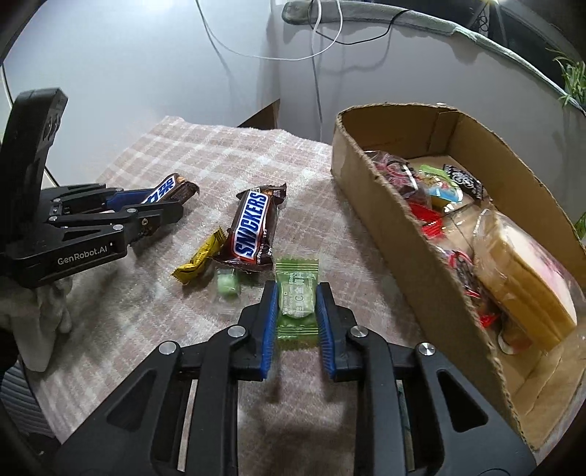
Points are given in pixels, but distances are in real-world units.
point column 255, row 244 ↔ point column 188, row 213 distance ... 3.1 in.
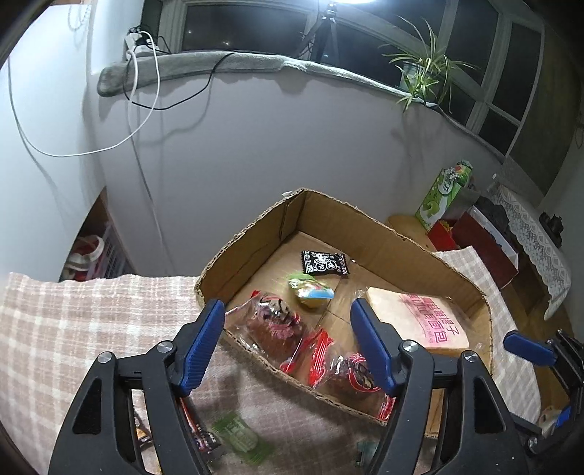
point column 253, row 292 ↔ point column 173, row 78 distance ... 18.0 in.
